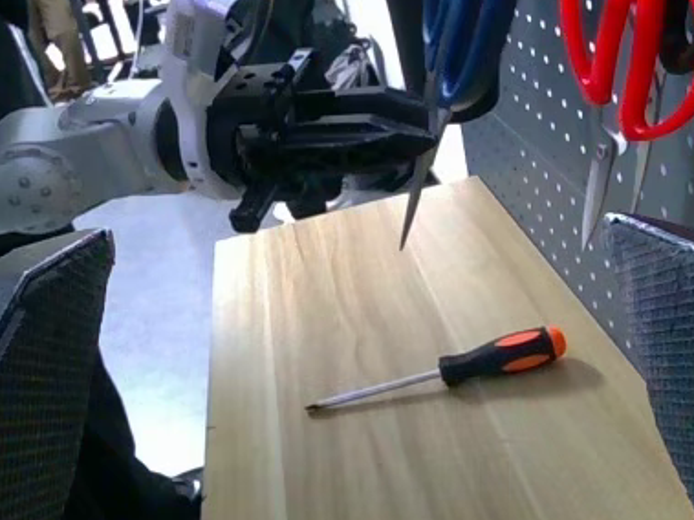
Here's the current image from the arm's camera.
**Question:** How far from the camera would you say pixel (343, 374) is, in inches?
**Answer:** 21.1 in

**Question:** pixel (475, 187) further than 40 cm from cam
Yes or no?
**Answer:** yes

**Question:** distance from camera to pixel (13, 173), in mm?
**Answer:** 372 mm

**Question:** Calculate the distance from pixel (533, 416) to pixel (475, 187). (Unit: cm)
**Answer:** 32.5 cm

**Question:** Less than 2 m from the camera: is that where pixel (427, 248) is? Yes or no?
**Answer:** yes

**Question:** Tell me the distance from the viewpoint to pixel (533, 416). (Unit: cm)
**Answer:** 46.4 cm

